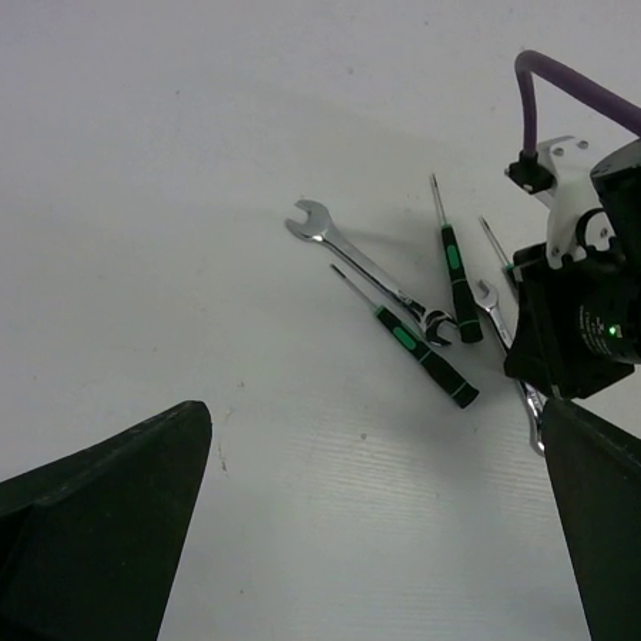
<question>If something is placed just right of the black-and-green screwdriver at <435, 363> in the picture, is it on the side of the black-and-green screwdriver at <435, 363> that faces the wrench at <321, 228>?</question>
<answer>no</answer>
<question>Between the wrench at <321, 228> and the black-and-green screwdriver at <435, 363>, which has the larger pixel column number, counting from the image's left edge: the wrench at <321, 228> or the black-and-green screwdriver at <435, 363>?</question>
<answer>the black-and-green screwdriver</answer>
